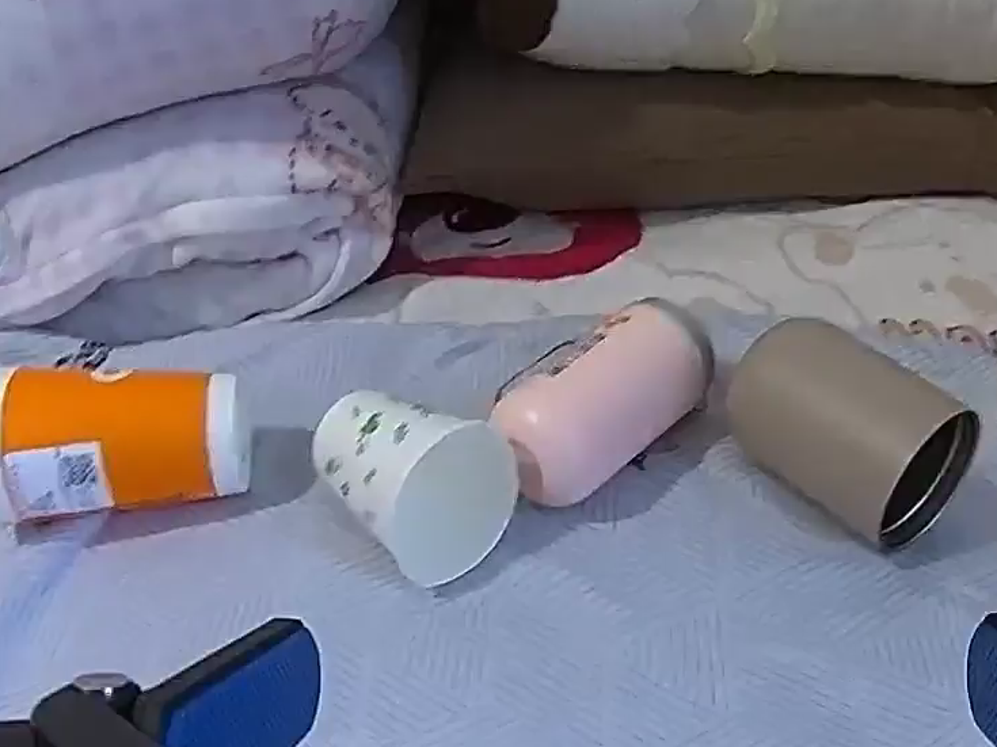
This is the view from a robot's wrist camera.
Prompt: Next: overall length of the white paper cup @ x=430, y=481. Use cm.
Response: 9.2

Prompt: I'd like to know the width of the white paper cup @ x=430, y=481. Use cm.
Response: 6.4

Prompt: In the actual world, the blue-grey cloth @ x=678, y=696 is how far from the pink cup @ x=596, y=407 in cm?
Response: 13.1

Prompt: What's the grey metal cup @ x=829, y=414's width in cm?
Response: 6.9

